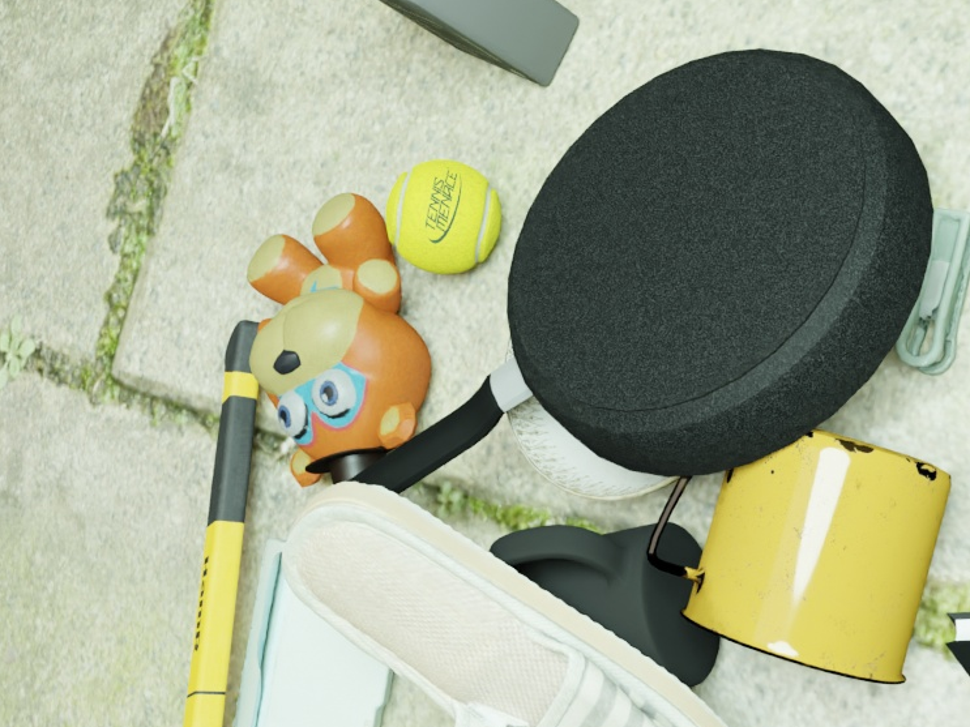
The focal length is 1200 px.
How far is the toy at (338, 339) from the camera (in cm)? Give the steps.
Edges: (273, 235), (355, 475)
Physical size ≈ 14.8 cm
Apparent size = sqrt((355 - 273)^2 + (475 - 235)^2) = 254 px
Distance = focal length * physical size / apparent size = 1200 * 14.8 / 254 = 69.9 cm
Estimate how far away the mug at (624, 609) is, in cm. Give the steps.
Edges: (502, 536), (710, 674)
Physical size ≈ 11.9 cm
Apparent size = sqrt((710 - 502)^2 + (674 - 536)^2) = 250 px
Distance = focal length * physical size / apparent size = 1200 * 11.9 / 250 = 57.1 cm
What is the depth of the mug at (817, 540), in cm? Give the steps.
Edges: (708, 527), (927, 580)
Physical size ≈ 9.8 cm
Apparent size = sqrt((927 - 708)^2 + (580 - 527)^2) = 225 px
Distance = focal length * physical size / apparent size = 1200 * 9.8 / 225 = 52.3 cm
